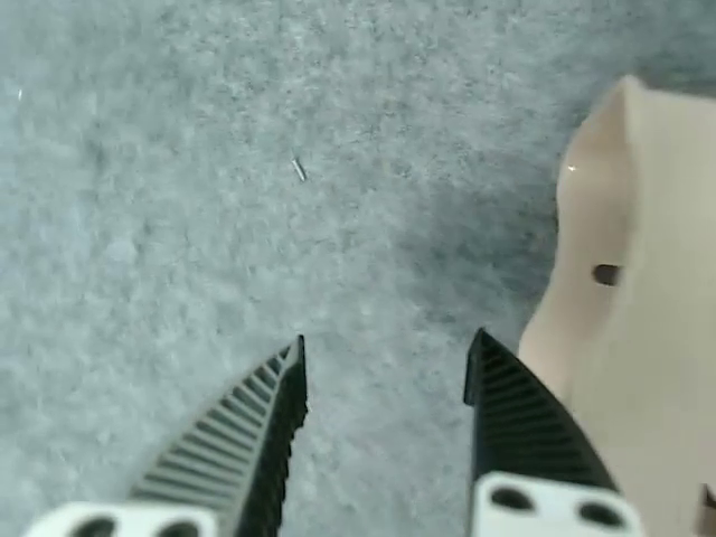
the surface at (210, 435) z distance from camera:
3.6in
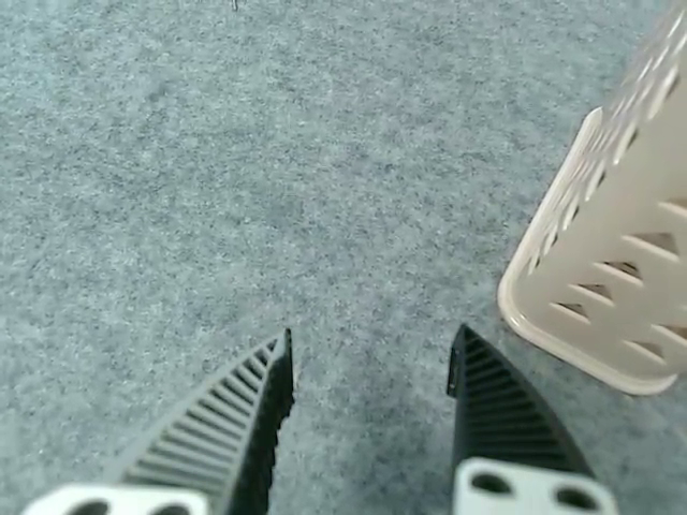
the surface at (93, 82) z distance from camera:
7.1in
